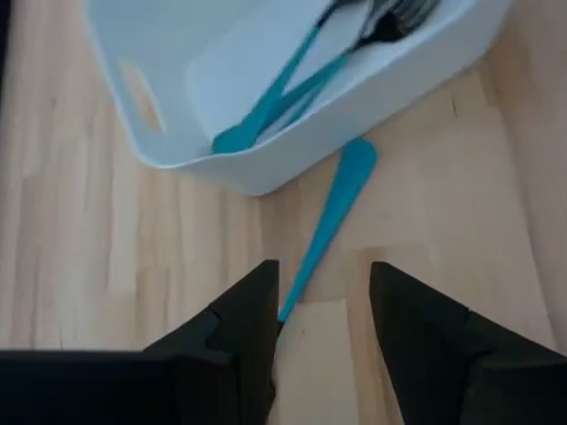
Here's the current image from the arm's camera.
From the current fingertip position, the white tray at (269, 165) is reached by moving 0.9 in to the left, 0.5 in up and 3.7 in forward.
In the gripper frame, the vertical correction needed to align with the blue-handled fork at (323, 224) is 0.9 in down.
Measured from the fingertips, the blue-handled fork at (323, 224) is 4.1 in away.
